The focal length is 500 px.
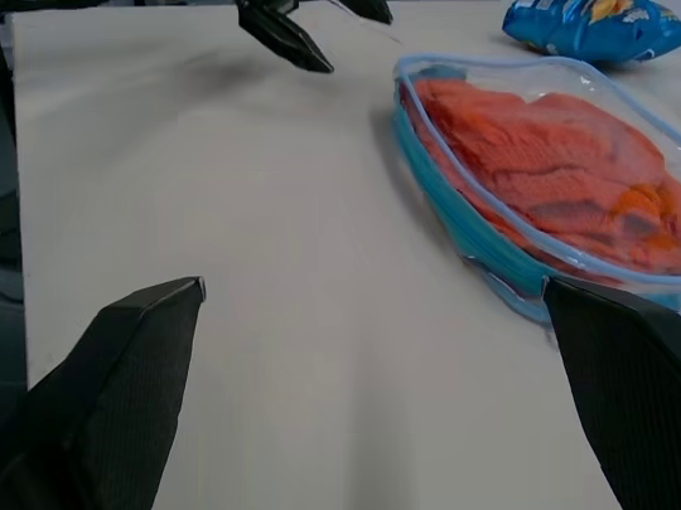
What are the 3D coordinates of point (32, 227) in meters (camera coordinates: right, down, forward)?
(-0.153, -0.014, 0.243)

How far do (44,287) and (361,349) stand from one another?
0.458 ft

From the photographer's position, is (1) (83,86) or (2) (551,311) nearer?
(2) (551,311)

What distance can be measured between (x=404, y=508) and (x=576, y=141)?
0.240 meters

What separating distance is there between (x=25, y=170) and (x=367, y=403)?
0.239 metres

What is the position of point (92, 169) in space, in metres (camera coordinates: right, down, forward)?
(-0.146, -0.051, 0.291)

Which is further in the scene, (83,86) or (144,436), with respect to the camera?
(83,86)

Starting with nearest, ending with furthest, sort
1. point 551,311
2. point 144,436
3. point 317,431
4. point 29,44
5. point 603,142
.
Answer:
point 144,436
point 551,311
point 317,431
point 603,142
point 29,44

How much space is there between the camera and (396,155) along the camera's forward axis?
1.095ft

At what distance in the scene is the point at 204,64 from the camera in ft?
1.424

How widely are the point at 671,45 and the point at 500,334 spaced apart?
0.524 meters

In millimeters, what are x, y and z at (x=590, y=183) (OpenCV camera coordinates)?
(136, -39, 272)

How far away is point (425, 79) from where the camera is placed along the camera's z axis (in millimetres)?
349

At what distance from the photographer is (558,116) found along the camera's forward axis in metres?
0.319

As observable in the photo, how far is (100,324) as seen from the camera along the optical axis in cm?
7.1

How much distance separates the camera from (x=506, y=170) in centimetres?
27.1

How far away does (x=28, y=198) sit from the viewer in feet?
0.860

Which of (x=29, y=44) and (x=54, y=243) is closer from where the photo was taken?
(x=54, y=243)

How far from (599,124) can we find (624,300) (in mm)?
290

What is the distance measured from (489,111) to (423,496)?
0.232 meters

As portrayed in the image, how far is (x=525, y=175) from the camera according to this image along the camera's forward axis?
0.269 meters

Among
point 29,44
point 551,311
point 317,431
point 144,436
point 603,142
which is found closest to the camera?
point 144,436

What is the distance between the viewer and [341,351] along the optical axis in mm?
208
